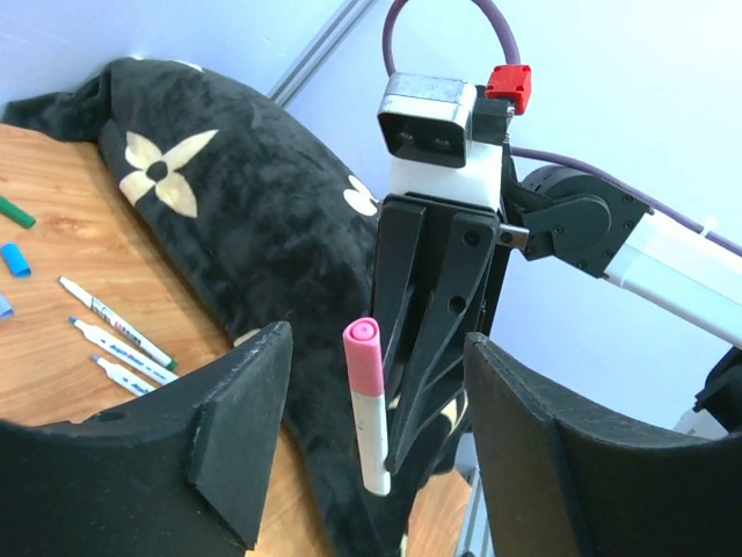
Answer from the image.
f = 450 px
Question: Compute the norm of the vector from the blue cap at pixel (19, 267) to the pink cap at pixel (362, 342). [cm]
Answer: Looks like 37.9 centimetres.

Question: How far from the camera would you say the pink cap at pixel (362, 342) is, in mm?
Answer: About 146 millimetres.

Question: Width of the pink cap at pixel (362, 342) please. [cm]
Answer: 1.1 centimetres

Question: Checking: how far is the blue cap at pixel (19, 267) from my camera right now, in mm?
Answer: It's roughly 378 millimetres from the lens.

